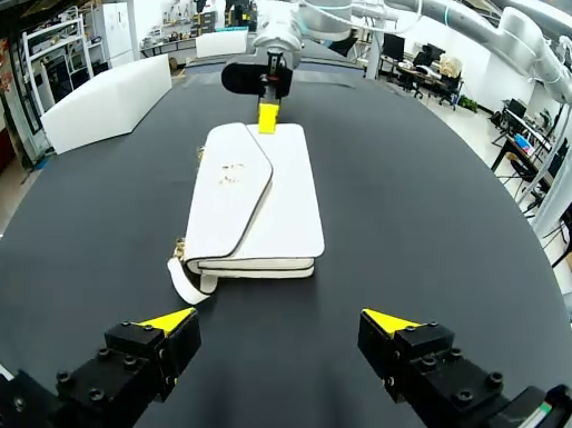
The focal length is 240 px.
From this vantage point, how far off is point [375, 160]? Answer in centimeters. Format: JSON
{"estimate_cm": 43.3}
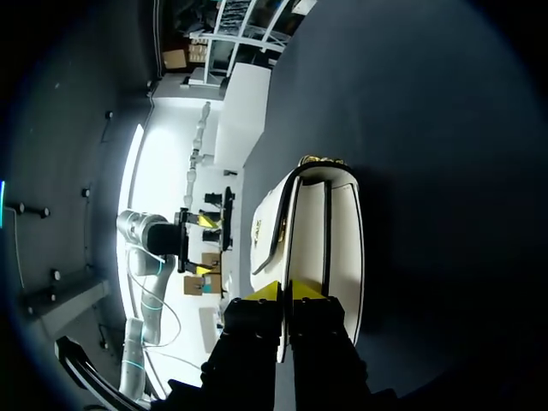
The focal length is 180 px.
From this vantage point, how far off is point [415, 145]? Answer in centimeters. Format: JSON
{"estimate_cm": 9.7}
